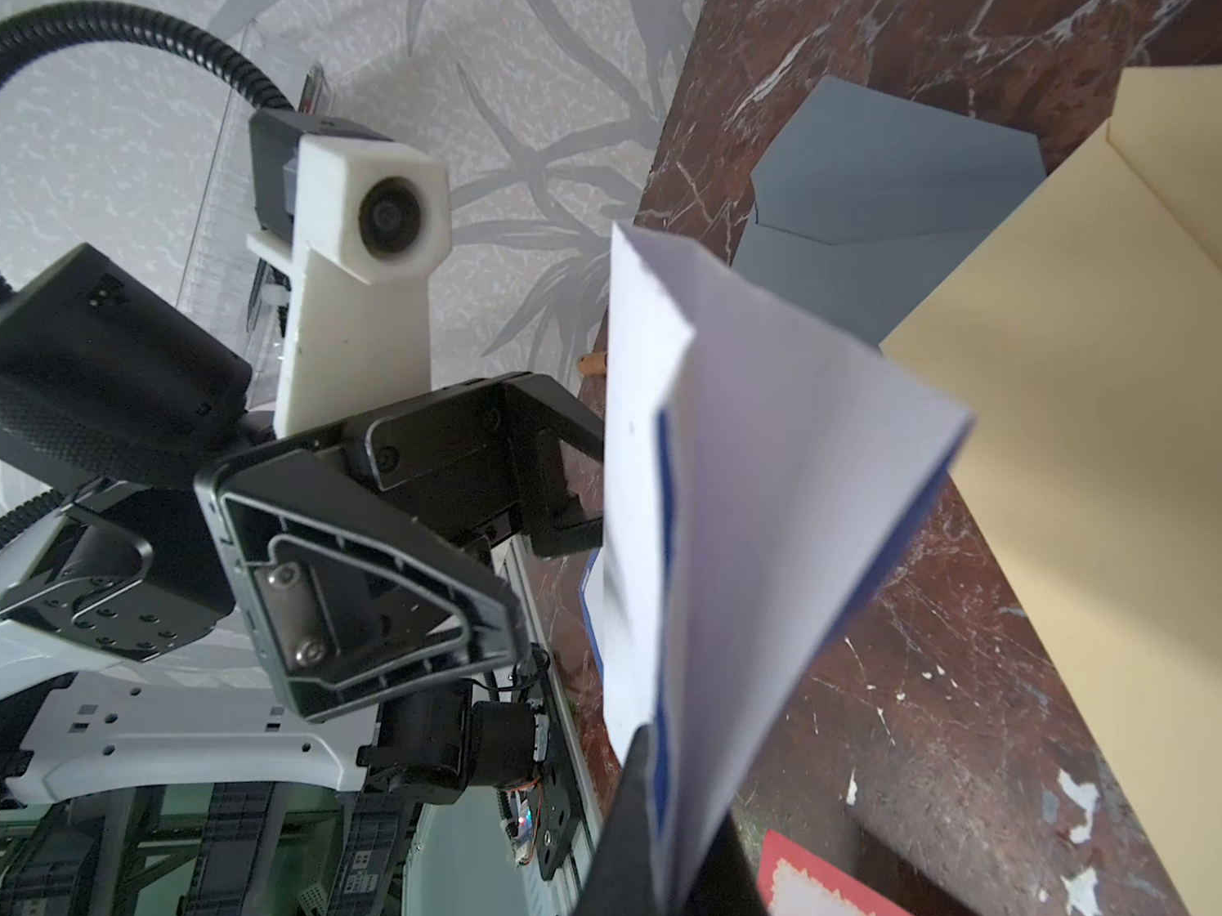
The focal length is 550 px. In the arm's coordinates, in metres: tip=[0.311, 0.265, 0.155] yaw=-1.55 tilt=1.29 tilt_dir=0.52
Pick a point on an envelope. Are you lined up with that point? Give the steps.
Envelope: pixel (1196, 336)
Going straight down, the gripper lands at: (1102, 769)
Error right in the picture: about 0.064 m
Error up in the picture: about 0.103 m
Picture right, in the arm's axes = (cos(yaw), sin(yaw)) = (cos(-1.55), sin(-1.55)) = (0.021, -1.000)
Picture up, in the arm's axes = (-sin(yaw), cos(yaw)) = (1.000, 0.021)
Move = error right * picture right + error up * picture up = 0.064 * (0.021, -1.000) + 0.103 * (1.000, 0.021) = (0.104, -0.062) m
New position = tip + move = (0.311, 0.265) + (0.104, -0.062) = (0.415, 0.203) m
Distance to move = sqrt(0.104^2 + (-0.062)^2) = 0.121 m
Lined up (within 0.02 m)? 0.121 >= 0.02, so no
